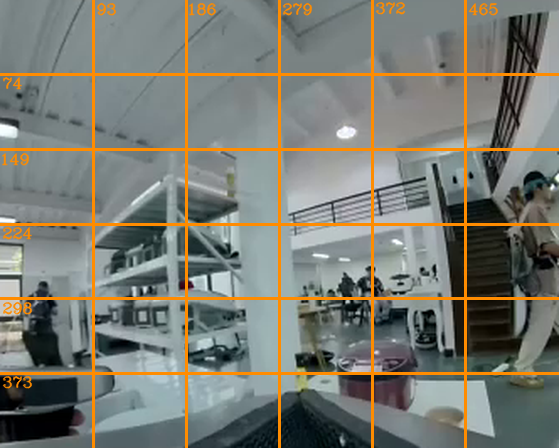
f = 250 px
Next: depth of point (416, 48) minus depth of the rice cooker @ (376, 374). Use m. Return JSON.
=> {"estimate_m": 4.52}
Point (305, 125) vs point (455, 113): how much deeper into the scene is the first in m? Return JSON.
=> {"estimate_m": 1.86}
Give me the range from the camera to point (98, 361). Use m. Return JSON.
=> {"estimate_m": 2.11}
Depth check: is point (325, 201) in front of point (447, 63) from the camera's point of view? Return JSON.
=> {"estimate": false}
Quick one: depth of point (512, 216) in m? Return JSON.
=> {"estimate_m": 3.80}
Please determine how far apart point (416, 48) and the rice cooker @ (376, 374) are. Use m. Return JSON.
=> {"estimate_m": 7.14}
